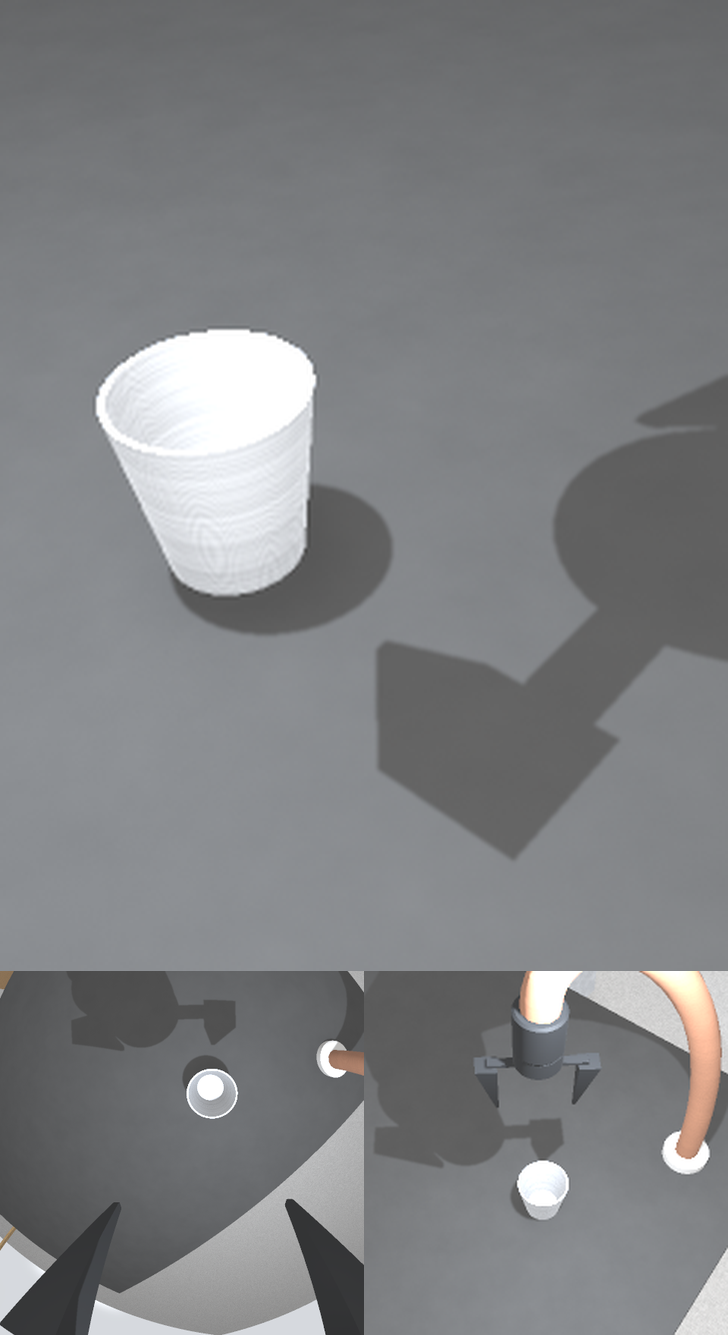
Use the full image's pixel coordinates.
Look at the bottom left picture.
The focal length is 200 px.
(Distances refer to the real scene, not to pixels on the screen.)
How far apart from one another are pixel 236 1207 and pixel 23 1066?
2.484ft

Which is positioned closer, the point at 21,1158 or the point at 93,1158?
the point at 93,1158

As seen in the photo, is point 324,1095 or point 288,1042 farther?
point 324,1095

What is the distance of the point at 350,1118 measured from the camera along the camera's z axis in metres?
1.181

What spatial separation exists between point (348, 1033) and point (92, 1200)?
0.873 meters

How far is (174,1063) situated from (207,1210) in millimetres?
410

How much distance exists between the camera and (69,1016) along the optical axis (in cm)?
36.0

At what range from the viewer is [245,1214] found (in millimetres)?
1678

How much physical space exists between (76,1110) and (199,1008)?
0.381m

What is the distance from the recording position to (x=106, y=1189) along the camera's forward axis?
0.573 meters

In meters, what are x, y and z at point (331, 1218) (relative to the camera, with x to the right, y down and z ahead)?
(1.588, 0.714, 1.651)

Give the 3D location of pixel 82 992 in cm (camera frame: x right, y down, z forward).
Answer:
(-24.8, -37.7, 33.1)

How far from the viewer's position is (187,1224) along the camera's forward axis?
605mm

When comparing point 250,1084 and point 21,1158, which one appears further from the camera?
point 21,1158

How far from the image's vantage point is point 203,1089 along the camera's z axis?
0.416 meters

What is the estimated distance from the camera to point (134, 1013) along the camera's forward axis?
356mm

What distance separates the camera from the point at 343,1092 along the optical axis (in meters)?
0.375

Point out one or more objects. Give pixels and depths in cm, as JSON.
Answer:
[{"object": "cup", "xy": [211, 1093], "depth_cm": 41.9}]
